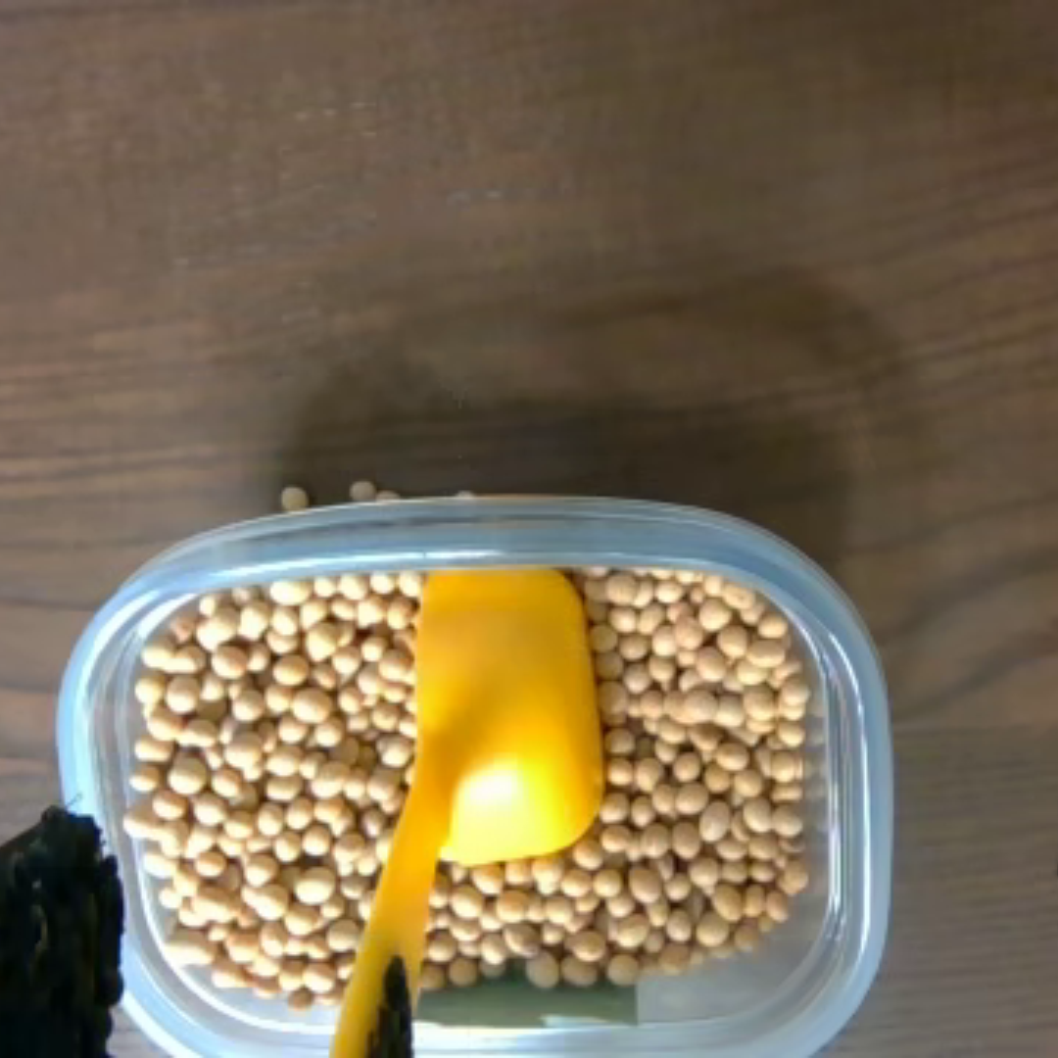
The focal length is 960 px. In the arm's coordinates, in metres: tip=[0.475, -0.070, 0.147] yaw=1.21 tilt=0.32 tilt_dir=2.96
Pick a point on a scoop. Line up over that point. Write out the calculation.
Scoop: at (509, 745)
Spot straight below the gripper: (586, 635)
Offset right in the image: about -0.014 m
Offset up in the image: about -0.017 m
Image right, in the arm's axes = (cos(yaw), sin(yaw)) = (cos(1.21), sin(1.21)) = (0.353, 0.936)
Image up, in the arm's axes = (-sin(yaw), cos(yaw)) = (-0.936, 0.353)
Move = offset right * image right + offset up * image up = -0.014 * (0.353, 0.936) + (-0.017) * (-0.936, 0.353) = (0.011, -0.019) m
Target = tip + move = (0.475, -0.070) + (0.011, -0.019) = (0.486, -0.089) m
Length of the move = sqrt(0.011^2 + (-0.019)^2) = 0.022 m
Lined up to begin with (within 0.02 m)? 0.022 >= 0.02, so no
